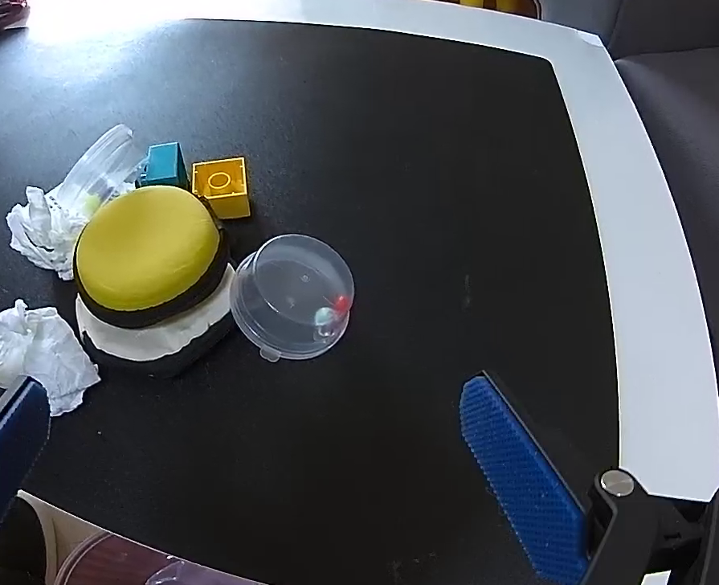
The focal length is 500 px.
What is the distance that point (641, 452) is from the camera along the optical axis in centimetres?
22.1

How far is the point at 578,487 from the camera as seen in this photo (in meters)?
0.080

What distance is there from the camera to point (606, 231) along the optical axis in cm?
30.1

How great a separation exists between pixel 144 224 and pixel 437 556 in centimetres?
20.4

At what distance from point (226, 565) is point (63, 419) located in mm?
107

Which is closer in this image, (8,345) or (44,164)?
(8,345)

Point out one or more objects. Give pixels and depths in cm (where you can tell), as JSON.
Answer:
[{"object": "black table", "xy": [414, 171], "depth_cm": 31.6}, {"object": "clear lidded cup", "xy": [293, 296]}, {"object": "teal brick", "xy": [166, 165], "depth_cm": 26.2}, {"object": "crumpled white tissue", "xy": [36, 352], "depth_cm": 19.2}, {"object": "yellow round case", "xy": [149, 255], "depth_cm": 20.8}, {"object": "yellow brick", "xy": [222, 185], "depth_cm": 27.7}]

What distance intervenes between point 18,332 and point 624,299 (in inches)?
13.01

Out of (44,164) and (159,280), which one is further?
(44,164)

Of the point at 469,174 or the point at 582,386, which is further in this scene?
the point at 469,174

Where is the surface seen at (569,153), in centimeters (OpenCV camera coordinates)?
(16.3, -9.9, 34.1)

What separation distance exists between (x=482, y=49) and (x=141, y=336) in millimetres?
390

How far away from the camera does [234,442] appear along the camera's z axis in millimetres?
213

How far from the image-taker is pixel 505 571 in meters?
0.189

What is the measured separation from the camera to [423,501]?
206 millimetres

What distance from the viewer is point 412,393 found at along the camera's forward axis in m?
0.234

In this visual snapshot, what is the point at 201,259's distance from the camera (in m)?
0.212

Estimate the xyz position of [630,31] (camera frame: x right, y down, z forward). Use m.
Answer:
(0.345, -0.290, 0.470)
